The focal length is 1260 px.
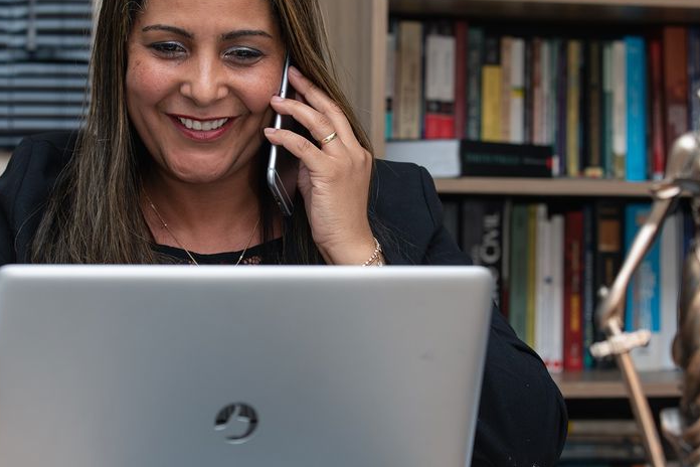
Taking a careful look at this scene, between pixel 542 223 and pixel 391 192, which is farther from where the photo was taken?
pixel 542 223

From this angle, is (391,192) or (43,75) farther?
(43,75)

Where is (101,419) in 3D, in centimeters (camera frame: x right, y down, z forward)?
(-16, 12, 81)

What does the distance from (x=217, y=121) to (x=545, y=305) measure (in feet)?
2.91

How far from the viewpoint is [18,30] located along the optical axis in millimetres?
2165

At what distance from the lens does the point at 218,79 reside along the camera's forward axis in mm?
1575

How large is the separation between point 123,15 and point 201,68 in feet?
0.46

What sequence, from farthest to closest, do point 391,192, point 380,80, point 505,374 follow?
point 380,80 > point 391,192 > point 505,374

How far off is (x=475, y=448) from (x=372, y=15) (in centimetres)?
91

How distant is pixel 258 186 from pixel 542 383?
0.52 meters

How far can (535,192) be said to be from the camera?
7.06 ft

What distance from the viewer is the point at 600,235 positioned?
231cm

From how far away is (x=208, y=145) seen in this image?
5.30 feet

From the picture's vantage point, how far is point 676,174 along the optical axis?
0.79 metres

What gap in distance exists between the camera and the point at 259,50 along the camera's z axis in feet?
5.29

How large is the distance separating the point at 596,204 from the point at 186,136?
38.2 inches

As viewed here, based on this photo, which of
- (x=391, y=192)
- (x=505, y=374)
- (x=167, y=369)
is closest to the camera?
(x=167, y=369)

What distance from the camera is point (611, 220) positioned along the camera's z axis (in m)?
2.31

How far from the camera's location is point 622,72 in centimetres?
231

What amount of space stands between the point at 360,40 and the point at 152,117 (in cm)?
62

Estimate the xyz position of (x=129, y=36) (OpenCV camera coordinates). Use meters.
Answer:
(-0.28, -0.25, 1.61)

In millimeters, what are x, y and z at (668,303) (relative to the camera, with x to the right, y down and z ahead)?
(588, 130, 2342)
